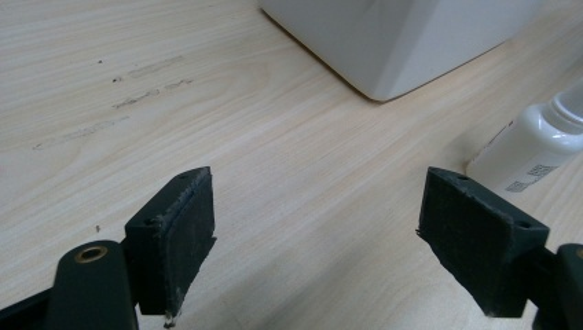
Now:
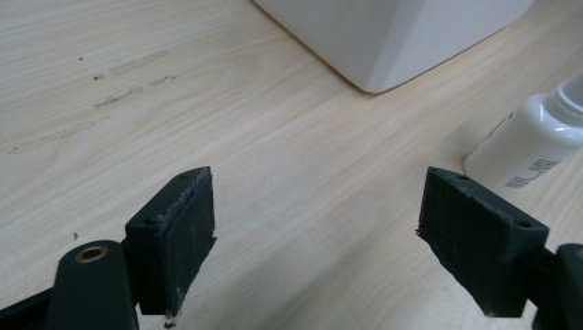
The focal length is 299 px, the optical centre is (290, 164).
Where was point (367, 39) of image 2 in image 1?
[376, 49]
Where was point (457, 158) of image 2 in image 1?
[459, 164]
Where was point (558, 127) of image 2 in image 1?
[555, 134]
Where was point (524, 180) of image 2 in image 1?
[523, 185]
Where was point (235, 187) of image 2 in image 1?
[250, 186]
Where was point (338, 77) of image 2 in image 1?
[346, 85]
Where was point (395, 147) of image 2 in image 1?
[400, 152]
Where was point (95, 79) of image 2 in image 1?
[114, 81]
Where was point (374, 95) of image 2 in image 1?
[380, 103]
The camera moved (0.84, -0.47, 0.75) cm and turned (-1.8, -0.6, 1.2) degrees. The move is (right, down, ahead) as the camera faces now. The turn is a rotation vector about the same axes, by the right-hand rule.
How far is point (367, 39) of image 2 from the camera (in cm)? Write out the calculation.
Same point in image 1: (376, 49)
Lens distortion: small
With the camera's turn undone = (376, 49) rotated by (1.8, 0.6, -1.2) degrees = (378, 36)
Parallax in x = 378 - 367 = 11 px
Pixels from centre = 378 - 290 = 88 px
Depth = (focal length * move right - pixels from centre * move ahead) / parallax = (299 * 0.84 - 88 * 0.75) / 11 = (251.16 - 66) / 11 = 185.16 / 11 = 16.8 cm
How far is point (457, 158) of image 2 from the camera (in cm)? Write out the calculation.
Same point in image 1: (459, 164)
Lens distortion: small
With the camera's turn undone = (459, 164) rotated by (1.8, 0.6, -1.2) degrees = (463, 151)
Parallax in y = 151 - 158 = -7 px, too small to triangulate
Depth by eye ~ 18.0 cm
